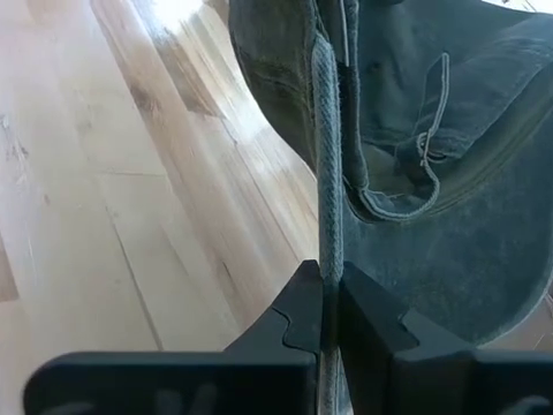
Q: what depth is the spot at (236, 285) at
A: 20.6 cm
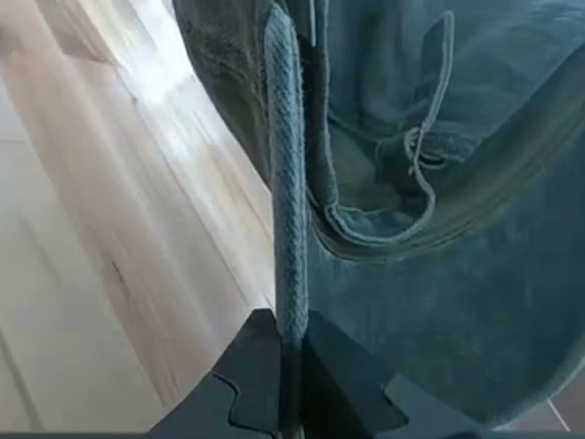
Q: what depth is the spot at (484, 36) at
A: 17.6 cm
